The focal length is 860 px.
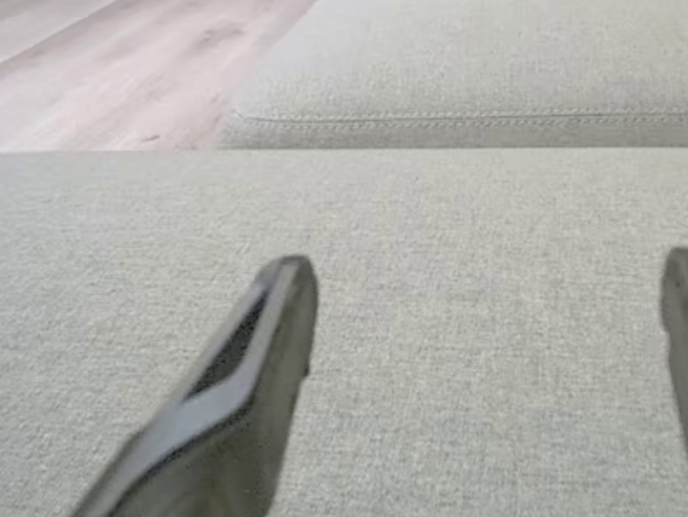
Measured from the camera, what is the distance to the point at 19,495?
26.4 centimetres

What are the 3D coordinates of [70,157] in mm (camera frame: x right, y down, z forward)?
(-160, -61, 536)

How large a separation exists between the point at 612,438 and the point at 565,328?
0.176 ft

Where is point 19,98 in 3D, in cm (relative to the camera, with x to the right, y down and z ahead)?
(-65.4, -33.1, 185.4)

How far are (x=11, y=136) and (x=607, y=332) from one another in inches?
61.83

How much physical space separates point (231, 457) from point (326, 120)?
22.65 inches

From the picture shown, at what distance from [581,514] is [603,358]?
6.5 centimetres

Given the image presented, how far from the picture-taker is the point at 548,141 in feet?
2.005

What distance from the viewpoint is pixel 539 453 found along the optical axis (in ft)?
0.798

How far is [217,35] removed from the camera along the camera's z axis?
213.6 centimetres

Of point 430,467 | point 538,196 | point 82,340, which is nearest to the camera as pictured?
point 430,467

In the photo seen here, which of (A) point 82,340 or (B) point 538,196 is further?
(B) point 538,196

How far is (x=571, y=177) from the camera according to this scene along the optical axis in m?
0.407

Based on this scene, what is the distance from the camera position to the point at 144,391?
29.4 centimetres

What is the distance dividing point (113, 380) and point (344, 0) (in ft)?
2.099

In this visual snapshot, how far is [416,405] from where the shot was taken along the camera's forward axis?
0.268 meters

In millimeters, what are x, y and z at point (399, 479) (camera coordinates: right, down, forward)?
(16, 62, 244)

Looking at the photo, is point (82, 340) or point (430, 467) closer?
point (430, 467)

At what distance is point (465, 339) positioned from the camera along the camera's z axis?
0.293 m

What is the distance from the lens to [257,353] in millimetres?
94

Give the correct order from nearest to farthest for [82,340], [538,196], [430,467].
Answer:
[430,467] < [82,340] < [538,196]

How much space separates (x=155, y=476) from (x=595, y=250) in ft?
0.912
